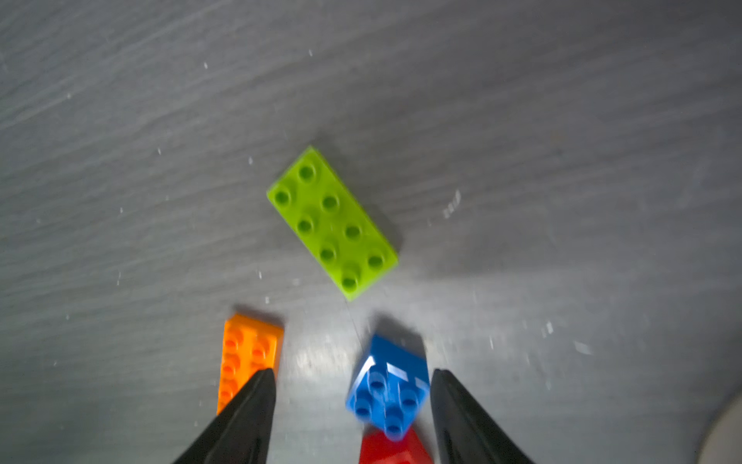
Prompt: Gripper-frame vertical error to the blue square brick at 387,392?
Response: 2.8 cm down

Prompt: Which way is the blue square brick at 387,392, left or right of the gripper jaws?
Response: Right

